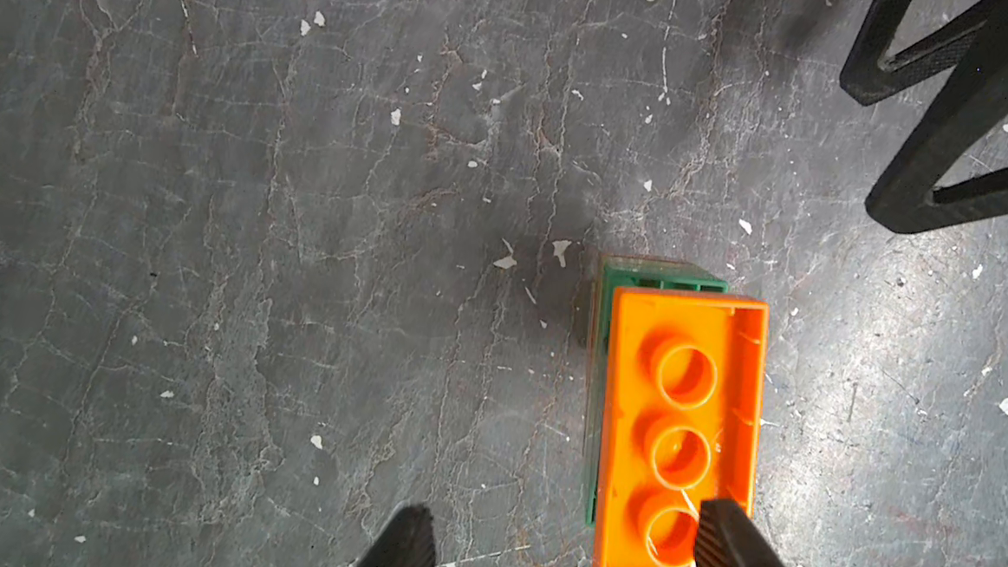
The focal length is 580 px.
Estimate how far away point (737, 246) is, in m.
0.252
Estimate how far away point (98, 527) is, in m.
0.258
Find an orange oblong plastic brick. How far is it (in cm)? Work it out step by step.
Position in the image: (686, 343)
Opposite edges: (601, 453), (755, 465)
Size in the image = √((755 - 601)² + (465 - 453)²) = 154 px
Physical size ≈ 3.3 cm
Distance = focal length · physical size / size in the image = 580 · 3.3 / 154 = 12.4 cm
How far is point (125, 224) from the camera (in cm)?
25.6
